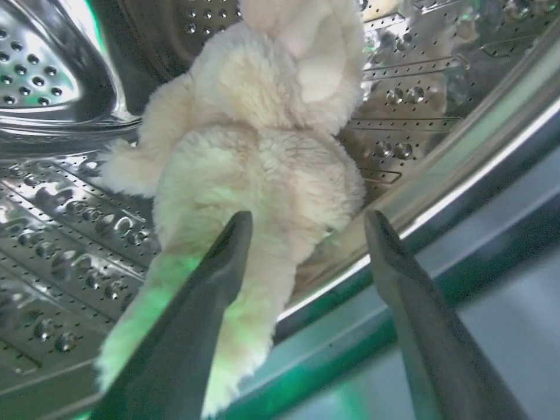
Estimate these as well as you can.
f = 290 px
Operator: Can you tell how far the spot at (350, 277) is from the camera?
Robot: Its depth is about 12.1 cm.
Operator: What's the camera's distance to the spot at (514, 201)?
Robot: The depth is 9.1 cm.
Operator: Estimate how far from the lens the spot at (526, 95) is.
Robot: I'd estimate 9.3 cm.
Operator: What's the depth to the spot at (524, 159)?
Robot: About 9.0 cm from the camera.
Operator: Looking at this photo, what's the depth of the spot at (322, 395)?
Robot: Depth: 11.2 cm.
